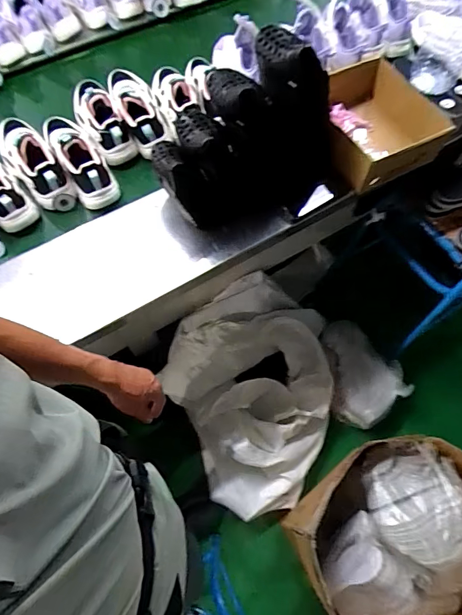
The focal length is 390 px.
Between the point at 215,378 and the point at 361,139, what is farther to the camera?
the point at 215,378

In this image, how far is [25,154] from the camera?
0.827 m

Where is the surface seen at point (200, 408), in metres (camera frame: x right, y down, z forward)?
(-0.093, 0.304, 1.189)

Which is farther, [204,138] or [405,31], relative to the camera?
[405,31]

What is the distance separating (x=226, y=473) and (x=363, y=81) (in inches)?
44.12

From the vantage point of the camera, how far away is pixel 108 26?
110.0cm

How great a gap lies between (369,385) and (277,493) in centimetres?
43.3

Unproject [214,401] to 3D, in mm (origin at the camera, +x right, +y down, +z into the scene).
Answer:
(-51, 281, 1179)

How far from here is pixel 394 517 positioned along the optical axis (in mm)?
884

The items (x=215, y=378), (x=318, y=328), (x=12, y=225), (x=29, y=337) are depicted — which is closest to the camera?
(x=29, y=337)

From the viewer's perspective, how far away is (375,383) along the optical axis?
1.230 metres

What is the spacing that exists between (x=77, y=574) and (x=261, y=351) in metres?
1.024

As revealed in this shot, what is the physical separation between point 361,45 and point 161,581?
1225 millimetres

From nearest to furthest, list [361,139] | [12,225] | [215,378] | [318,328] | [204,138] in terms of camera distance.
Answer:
1. [204,138]
2. [12,225]
3. [361,139]
4. [215,378]
5. [318,328]

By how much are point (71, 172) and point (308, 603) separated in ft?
4.280

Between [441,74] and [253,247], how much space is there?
1.836ft

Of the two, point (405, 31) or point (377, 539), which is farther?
point (405, 31)

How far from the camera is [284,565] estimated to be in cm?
119.2

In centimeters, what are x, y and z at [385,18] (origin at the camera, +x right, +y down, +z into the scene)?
(42.6, -79.4, 108.5)

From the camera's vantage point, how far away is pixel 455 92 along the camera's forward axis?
34.00 inches

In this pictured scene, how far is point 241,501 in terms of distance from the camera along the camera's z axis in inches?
45.54

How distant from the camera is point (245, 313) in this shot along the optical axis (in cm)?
130.9

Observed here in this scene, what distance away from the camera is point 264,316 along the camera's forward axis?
1.298 meters
